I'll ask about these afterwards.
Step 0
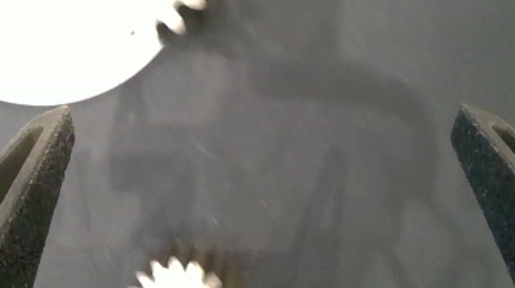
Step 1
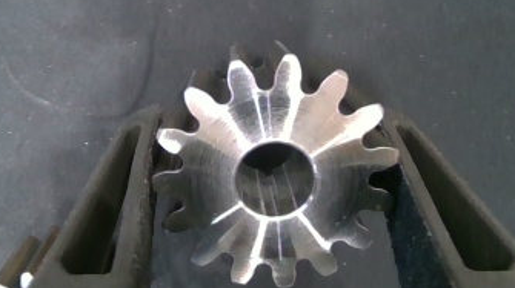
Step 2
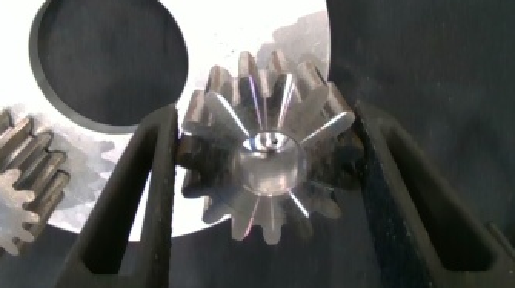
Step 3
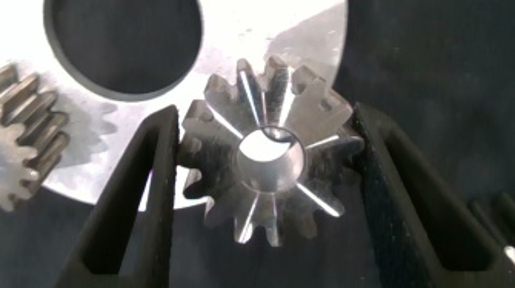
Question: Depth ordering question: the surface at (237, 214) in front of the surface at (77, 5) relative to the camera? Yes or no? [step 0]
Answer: No

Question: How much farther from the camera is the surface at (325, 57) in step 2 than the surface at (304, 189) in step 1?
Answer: 2.0 in

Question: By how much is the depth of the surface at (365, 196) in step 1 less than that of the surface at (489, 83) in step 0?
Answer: 3.6 in

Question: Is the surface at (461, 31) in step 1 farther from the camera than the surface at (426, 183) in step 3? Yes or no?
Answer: Yes

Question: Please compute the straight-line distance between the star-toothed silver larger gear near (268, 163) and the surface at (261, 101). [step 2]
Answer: 0.5 in

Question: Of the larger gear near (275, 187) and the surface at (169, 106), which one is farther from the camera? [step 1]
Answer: The surface at (169, 106)

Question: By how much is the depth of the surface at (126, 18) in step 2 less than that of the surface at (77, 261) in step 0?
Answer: 2.6 in

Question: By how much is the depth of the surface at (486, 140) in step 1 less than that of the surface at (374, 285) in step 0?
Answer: 2.9 in

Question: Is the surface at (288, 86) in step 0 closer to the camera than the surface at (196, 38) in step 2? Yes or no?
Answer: No

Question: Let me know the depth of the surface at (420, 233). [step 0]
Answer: 8.3 in

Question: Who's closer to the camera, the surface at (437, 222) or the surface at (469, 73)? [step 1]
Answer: The surface at (437, 222)

